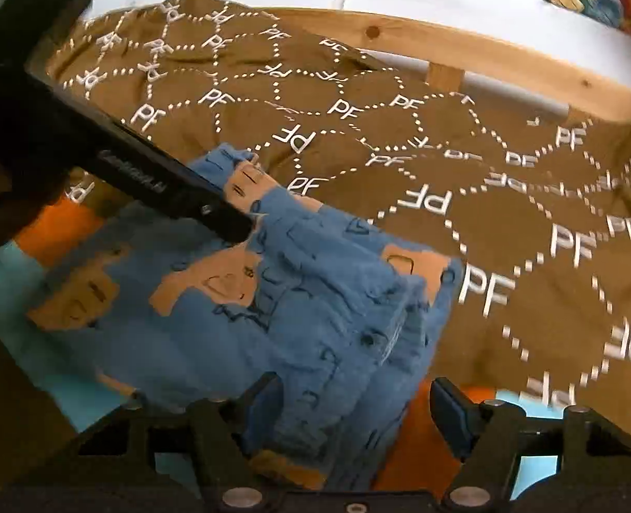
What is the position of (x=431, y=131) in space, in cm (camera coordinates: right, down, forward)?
(12.6, -14.2, 40.4)

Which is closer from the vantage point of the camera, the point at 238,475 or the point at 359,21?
the point at 238,475

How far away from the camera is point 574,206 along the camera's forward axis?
248mm

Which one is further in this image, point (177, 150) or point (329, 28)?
point (329, 28)

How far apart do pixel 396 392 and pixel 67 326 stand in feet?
0.557

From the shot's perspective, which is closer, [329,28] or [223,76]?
[223,76]

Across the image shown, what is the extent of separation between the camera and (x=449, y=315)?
0.676 ft

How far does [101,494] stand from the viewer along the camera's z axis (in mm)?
49

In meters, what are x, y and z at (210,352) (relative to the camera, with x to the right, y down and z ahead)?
(-0.046, 0.041, 0.162)

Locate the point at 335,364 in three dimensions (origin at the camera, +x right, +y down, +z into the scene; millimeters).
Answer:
(8, 43, 150)

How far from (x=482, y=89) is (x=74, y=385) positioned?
515mm

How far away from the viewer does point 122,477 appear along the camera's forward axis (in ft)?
0.180

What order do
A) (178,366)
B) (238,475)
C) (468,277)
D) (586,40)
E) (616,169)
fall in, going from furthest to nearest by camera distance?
(586,40) → (616,169) → (468,277) → (178,366) → (238,475)

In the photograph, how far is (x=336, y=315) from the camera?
16.7cm

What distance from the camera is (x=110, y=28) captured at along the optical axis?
38.4cm

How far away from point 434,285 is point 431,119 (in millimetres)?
285

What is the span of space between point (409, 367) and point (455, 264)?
7.2 cm

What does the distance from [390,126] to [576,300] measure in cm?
28.0

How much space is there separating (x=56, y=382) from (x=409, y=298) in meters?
0.176

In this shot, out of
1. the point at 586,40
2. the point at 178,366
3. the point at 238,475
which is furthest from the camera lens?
the point at 586,40

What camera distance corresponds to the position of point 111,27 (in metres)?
0.384

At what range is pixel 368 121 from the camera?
40.6 centimetres

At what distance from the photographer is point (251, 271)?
19.6cm
